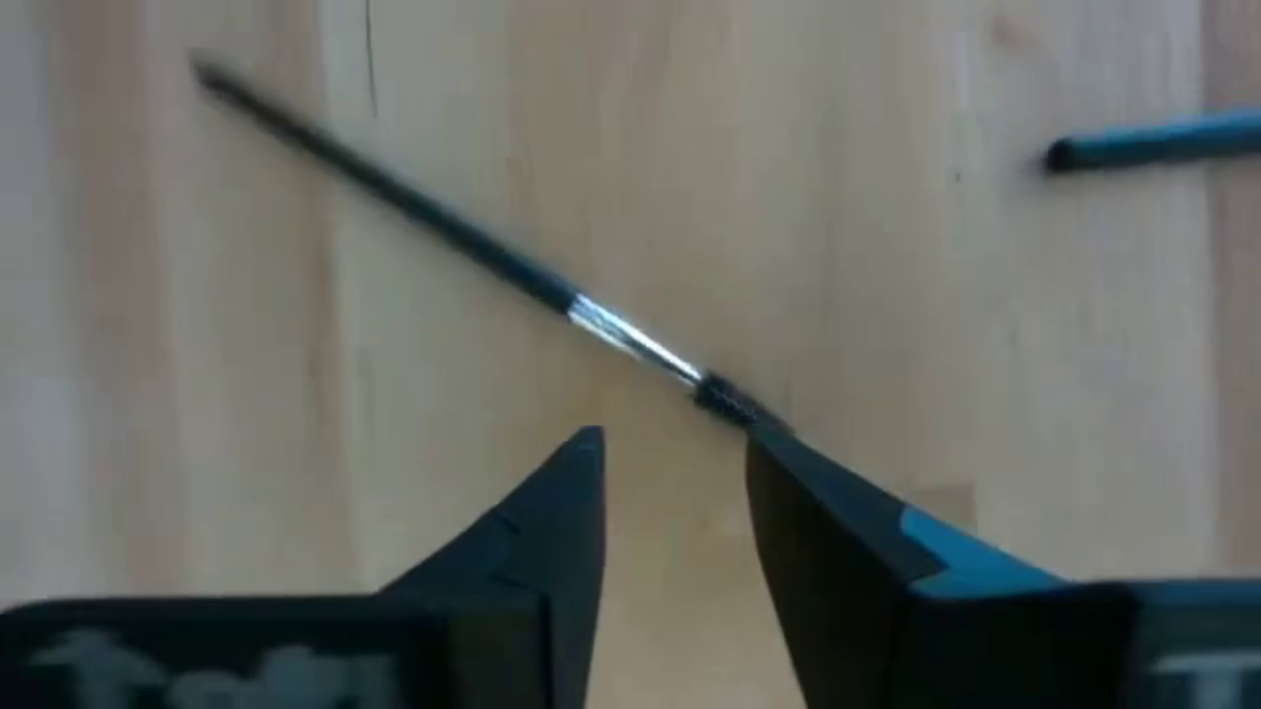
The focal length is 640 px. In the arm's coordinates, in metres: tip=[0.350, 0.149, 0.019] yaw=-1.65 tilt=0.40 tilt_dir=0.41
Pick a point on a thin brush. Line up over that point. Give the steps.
Thin brush: pixel (720, 396)
Going straight down, the gripper lands at: (700, 437)
Gap right in the image: about 0.003 m
Gap up in the image: about 0.009 m
Image right, in the arm's axes = (cos(yaw), sin(yaw)) = (cos(-1.65), sin(-1.65)) = (-0.079, -0.997)
Image up, in the arm's axes = (-sin(yaw), cos(yaw)) = (0.997, -0.079)
Move = gap right * image right + gap up * image up = 0.003 * (-0.079, -0.997) + 0.009 * (0.997, -0.079) = (0.009, -0.004) m
Target = tip + move = (0.350, 0.149) + (0.009, -0.004) = (0.359, 0.145) m
Distance to move = sqrt(0.009^2 + (-0.004)^2) = 0.010 m
Lined up already (within 0.02 m)? 0.010 < 0.02, so yes
